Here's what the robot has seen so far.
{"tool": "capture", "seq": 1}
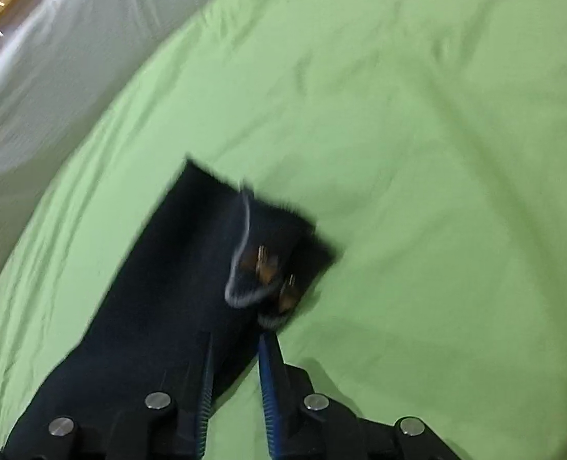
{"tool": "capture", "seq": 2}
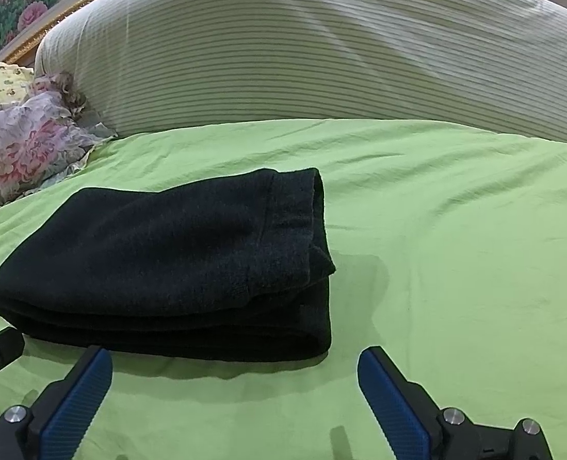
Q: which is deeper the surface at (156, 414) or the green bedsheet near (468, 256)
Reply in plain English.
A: The green bedsheet near (468, 256) is the more distant one.
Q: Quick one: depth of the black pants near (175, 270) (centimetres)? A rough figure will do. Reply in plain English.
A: Estimated at 17 cm.
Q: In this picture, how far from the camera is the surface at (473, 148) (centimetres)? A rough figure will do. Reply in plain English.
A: 35 cm from the camera.
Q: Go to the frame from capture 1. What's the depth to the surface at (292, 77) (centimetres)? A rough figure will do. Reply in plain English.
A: About 30 cm from the camera.
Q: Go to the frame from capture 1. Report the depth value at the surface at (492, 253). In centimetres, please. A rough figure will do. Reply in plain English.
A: I'd estimate 14 cm.
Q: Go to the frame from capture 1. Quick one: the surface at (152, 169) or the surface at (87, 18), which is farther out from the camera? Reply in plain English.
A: The surface at (87, 18) is further.
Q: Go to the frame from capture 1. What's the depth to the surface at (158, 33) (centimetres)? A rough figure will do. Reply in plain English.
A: 59 cm or so.
